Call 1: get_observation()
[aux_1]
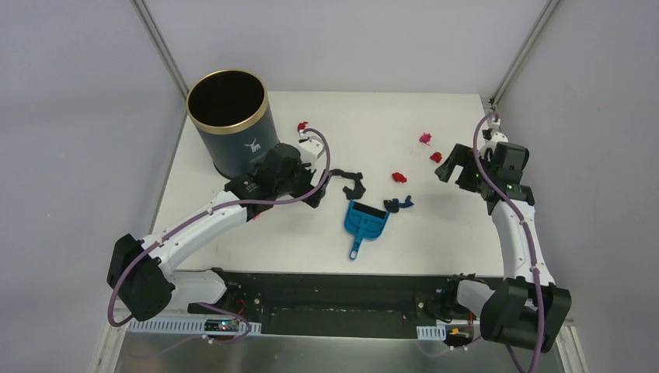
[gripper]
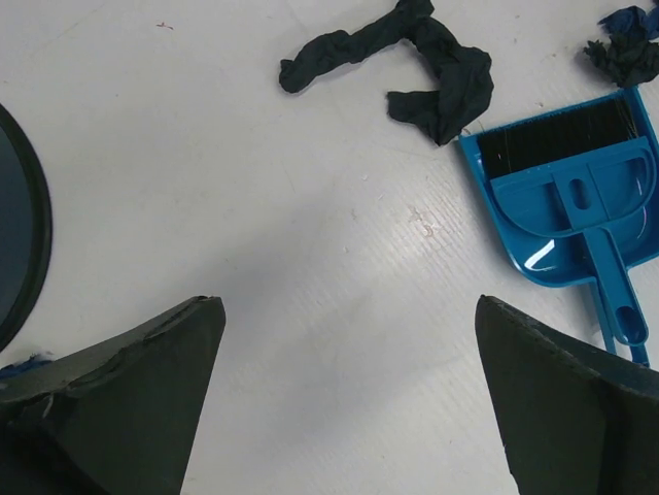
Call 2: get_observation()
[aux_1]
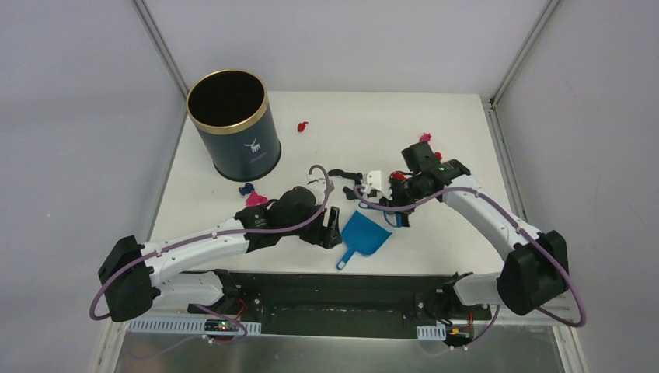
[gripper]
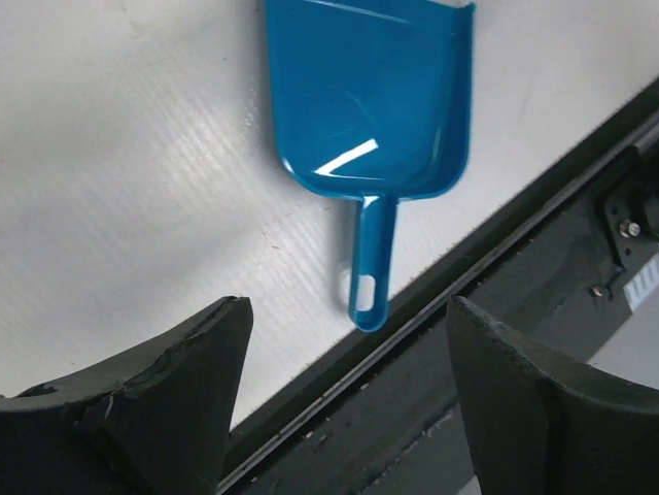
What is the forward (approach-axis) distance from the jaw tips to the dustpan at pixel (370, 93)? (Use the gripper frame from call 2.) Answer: 146 millimeters
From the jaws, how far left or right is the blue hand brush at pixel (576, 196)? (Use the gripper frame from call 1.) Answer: 145 millimeters to the right
